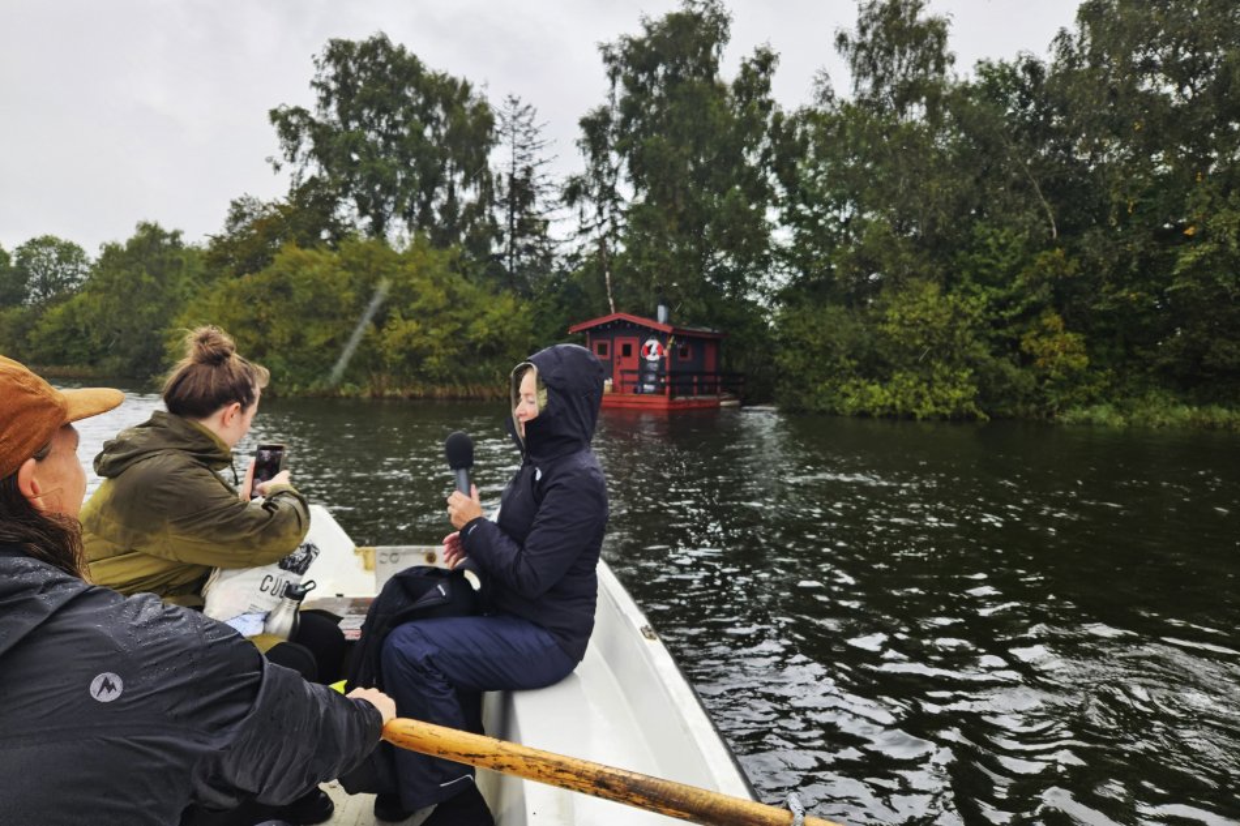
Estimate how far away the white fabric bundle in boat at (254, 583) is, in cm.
245.3
